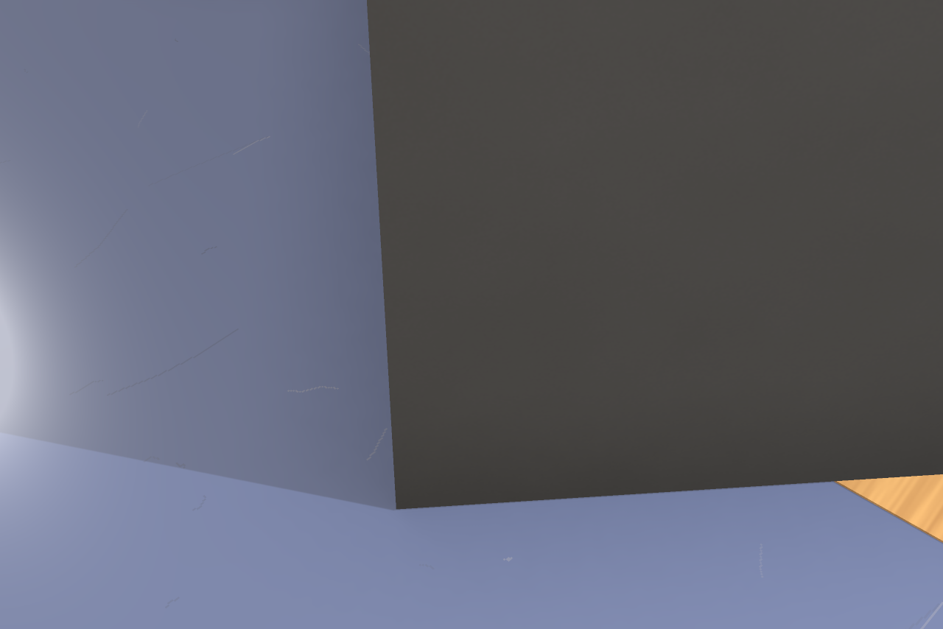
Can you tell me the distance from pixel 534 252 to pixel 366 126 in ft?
0.55

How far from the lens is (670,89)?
207mm

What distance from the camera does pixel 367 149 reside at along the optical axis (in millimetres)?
378

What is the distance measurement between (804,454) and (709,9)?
4.83 inches

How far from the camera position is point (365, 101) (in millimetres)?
395

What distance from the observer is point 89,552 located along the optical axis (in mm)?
275

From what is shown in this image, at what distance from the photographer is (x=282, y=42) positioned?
16.46 inches

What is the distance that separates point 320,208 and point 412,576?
12.7 cm

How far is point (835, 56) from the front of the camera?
20.5 centimetres

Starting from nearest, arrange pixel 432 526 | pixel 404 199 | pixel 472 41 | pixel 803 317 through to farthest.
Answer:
1. pixel 472 41
2. pixel 404 199
3. pixel 803 317
4. pixel 432 526

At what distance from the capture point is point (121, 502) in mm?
285

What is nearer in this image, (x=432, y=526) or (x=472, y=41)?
(x=472, y=41)

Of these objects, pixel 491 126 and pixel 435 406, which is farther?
pixel 435 406

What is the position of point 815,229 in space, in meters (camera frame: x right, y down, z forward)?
(0.064, -0.016, 0.232)

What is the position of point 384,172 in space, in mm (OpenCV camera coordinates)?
(-15, -24, 214)

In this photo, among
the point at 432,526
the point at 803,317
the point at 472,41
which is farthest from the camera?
the point at 432,526

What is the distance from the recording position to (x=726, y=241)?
23.2cm

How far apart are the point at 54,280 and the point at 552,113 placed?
181mm

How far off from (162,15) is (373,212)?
0.424ft

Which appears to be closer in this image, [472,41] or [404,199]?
[472,41]

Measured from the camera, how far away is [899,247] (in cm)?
23.8

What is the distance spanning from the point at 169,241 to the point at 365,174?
61mm

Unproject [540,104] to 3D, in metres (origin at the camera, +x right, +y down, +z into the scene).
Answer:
(0.011, -0.035, 0.207)
